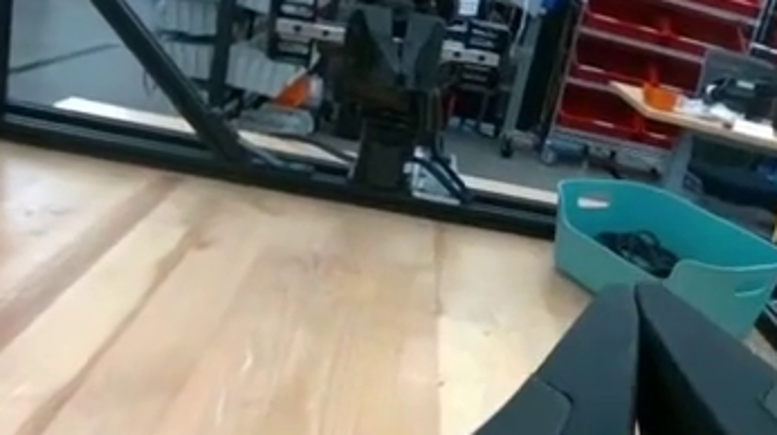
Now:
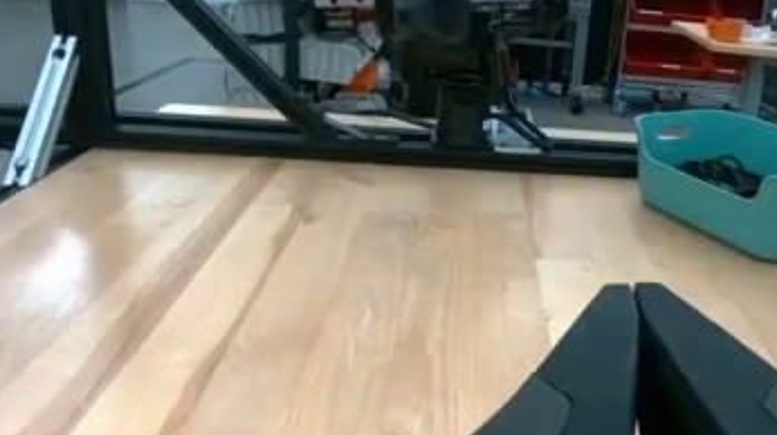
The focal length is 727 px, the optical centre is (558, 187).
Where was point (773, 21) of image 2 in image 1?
[706, 95]
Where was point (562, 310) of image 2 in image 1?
[456, 376]
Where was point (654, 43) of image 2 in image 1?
[590, 99]
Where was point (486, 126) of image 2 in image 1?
[407, 169]
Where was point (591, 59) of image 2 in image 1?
[527, 105]
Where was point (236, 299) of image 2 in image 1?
[103, 328]
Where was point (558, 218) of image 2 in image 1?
[466, 274]
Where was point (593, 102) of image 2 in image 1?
[524, 147]
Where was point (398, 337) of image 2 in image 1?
[276, 390]
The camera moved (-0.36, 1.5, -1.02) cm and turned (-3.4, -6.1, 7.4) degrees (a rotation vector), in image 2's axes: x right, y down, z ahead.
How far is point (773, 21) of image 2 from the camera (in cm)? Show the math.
Same point in image 1: (706, 95)
Lens distortion: small
With the camera's turn undone = (706, 95) rotated by (3.4, 6.1, -7.4) degrees = (774, 24)
Disparity in y = 24 - 21 = 3 px, too small to triangulate
Depth ~ 276.0 cm
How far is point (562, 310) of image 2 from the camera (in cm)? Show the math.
Same point in image 1: (456, 376)
Lens distortion: small
With the camera's turn undone = (456, 376) rotated by (3.4, 6.1, -7.4) degrees = (557, 336)
Disparity in y = 336 - 310 = 26 px
Pixels from centre = 336 - 187 = 149 px
Depth = (focal length * move down - pixels from centre * move ahead) / disparity = (727 * 1.5 - 149 * (-1.02)) / 26 = (1090.5 - (-151.98)) / 26 = 1242.48 / 26 = 47.8 cm
